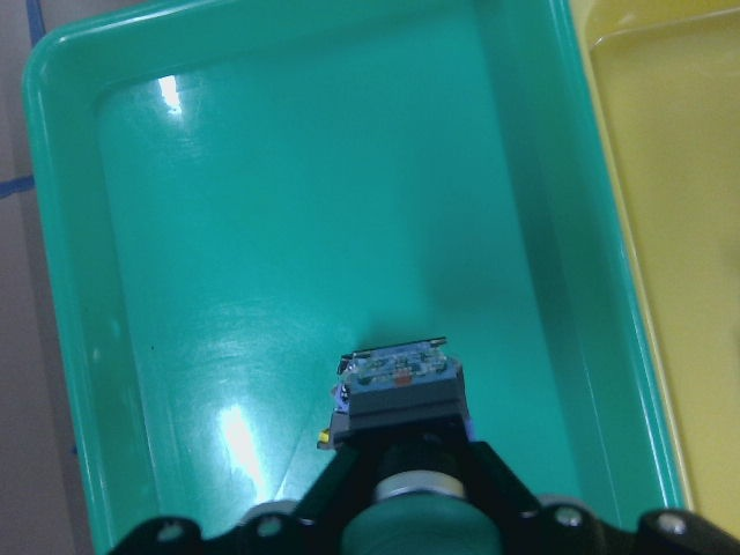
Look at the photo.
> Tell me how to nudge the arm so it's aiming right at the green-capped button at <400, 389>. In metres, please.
Left by 0.004m and up by 0.026m
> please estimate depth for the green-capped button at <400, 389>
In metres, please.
0.155m
